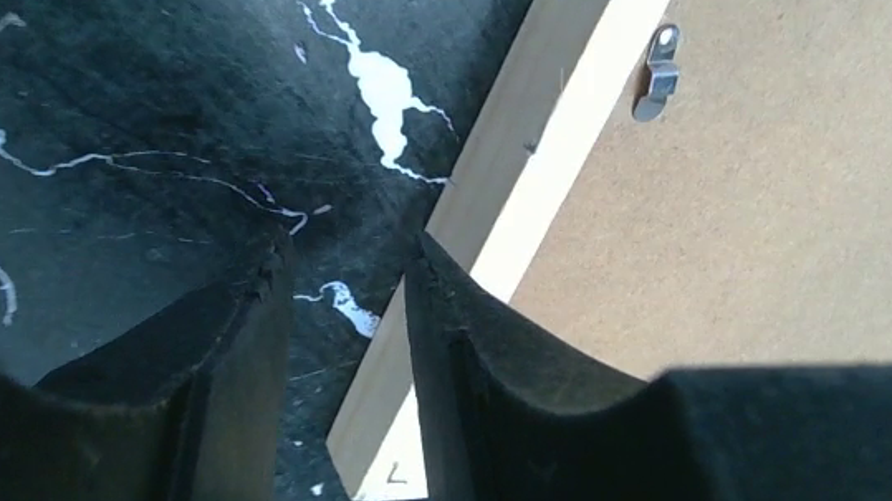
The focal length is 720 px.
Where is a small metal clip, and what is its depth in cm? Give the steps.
Location: (664, 73)
Edges: (649, 120), (674, 26)
Apparent span = √((674 − 649)² + (120 − 26)²) = 97 px
Actual span ≈ 2.3 cm
Distance = focal length × actual span ÷ apparent span = 720 × 2.3 ÷ 97 = 17.1 cm
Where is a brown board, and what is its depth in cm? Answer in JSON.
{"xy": [824, 220], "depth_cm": 22.6}
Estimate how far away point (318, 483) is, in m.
0.200
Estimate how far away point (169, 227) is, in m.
0.143
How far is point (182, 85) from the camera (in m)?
0.130
